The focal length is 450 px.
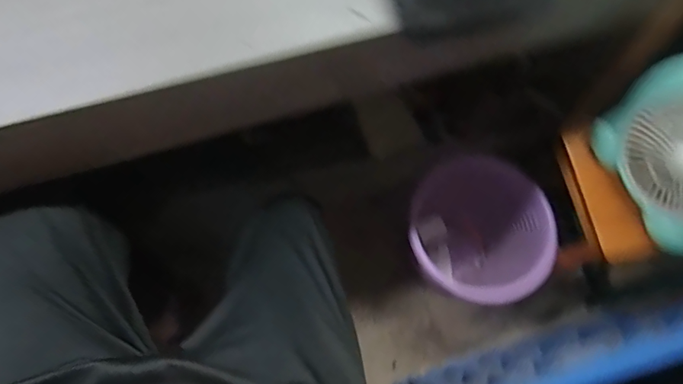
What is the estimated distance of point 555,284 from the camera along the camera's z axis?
1.13 metres

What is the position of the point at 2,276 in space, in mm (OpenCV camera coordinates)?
(-323, 81, 427)

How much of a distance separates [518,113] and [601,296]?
50.7 centimetres

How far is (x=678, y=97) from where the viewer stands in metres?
0.60

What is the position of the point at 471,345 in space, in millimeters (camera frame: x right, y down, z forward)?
(298, 352, 1026)

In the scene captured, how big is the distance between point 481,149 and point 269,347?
25.69 inches

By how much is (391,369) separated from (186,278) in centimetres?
50.5

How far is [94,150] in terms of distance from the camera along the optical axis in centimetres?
44.6

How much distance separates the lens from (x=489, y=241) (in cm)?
105.4

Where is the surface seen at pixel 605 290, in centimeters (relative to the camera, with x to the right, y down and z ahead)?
(61.0, 22.8, 103.3)

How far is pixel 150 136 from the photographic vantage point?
1.491 ft

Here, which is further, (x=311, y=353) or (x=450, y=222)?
(x=450, y=222)

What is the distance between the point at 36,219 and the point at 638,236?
0.82 metres

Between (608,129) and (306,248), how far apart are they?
20.53 inches

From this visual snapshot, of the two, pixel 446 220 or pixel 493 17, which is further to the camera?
pixel 446 220

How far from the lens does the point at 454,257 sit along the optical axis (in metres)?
1.09

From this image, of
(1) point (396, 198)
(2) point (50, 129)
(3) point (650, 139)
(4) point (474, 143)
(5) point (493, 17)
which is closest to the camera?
(2) point (50, 129)

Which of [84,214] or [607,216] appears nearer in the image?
[84,214]

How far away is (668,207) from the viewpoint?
2.118 ft

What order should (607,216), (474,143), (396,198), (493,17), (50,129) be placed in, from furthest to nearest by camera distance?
(396,198) → (474,143) → (607,216) → (493,17) → (50,129)

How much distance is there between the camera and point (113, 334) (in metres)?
0.48

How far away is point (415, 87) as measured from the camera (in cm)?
92.3

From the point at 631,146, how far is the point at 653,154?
3.2cm
